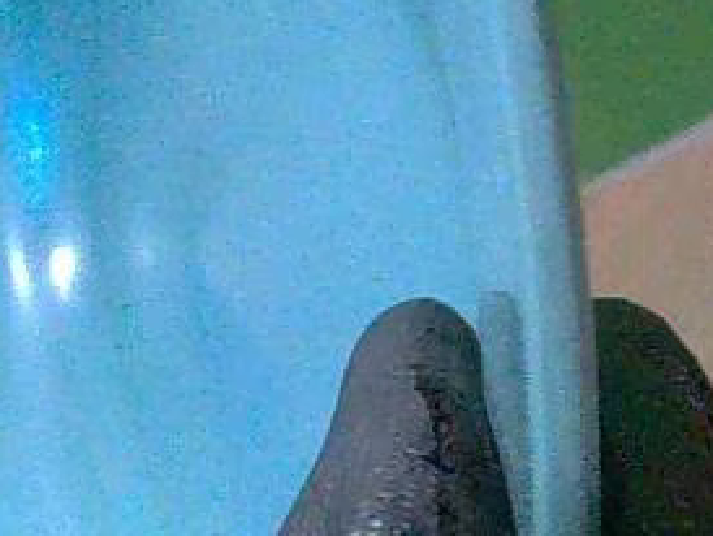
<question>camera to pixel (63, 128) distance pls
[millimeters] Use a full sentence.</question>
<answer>The z-distance from the camera to pixel (63, 128) is 206 mm.</answer>
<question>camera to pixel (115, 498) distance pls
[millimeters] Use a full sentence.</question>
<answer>The z-distance from the camera to pixel (115, 498) is 207 mm.</answer>
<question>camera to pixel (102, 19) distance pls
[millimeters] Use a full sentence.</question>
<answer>The z-distance from the camera to pixel (102, 19) is 186 mm.</answer>
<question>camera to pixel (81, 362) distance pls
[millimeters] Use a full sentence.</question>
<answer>The z-distance from the camera to pixel (81, 362) is 213 mm.</answer>
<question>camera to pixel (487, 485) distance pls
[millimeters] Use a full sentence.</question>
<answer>The z-distance from the camera to pixel (487, 485) is 69 mm.</answer>
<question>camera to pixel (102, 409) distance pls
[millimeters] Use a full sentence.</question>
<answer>The z-distance from the camera to pixel (102, 409) is 210 mm.</answer>
